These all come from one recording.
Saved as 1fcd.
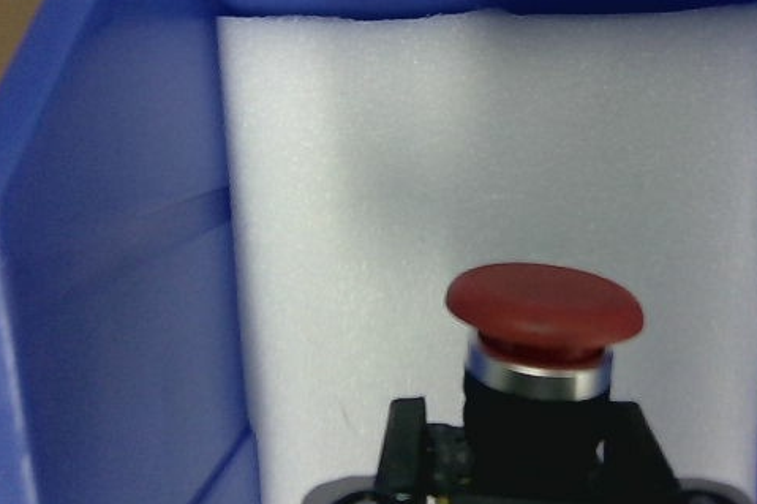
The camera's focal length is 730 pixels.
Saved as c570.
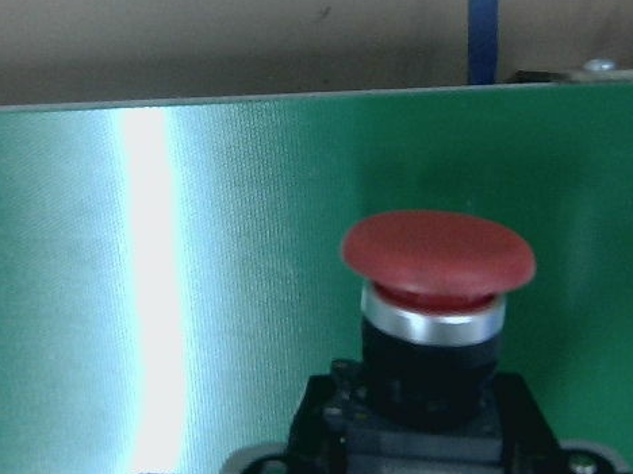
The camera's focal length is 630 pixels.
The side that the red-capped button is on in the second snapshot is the right.
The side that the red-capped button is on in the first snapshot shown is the right.
